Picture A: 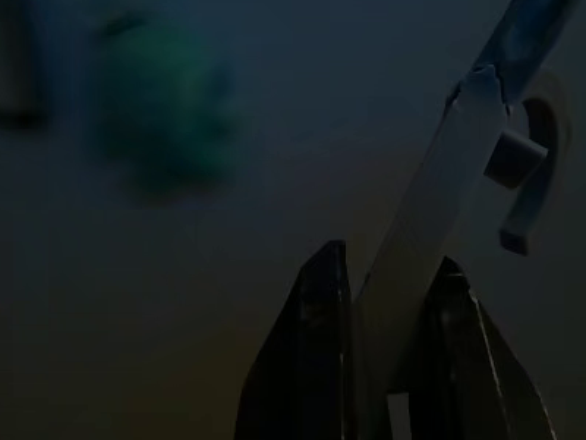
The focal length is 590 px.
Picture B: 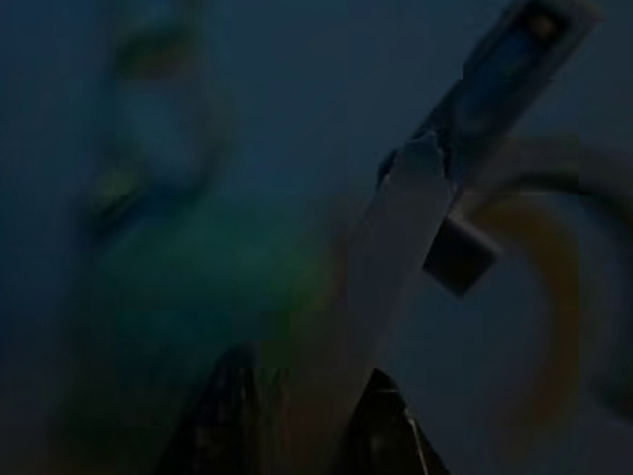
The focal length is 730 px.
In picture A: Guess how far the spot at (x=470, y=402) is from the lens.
70 mm

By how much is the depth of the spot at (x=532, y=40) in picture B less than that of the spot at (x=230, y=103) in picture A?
219 mm

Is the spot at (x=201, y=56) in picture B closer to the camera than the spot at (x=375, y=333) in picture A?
no

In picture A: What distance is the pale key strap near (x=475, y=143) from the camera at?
88 mm

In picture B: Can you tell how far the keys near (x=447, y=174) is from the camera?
102 mm

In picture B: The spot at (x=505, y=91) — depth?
111 mm

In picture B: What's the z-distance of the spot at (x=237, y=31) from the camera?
161 mm

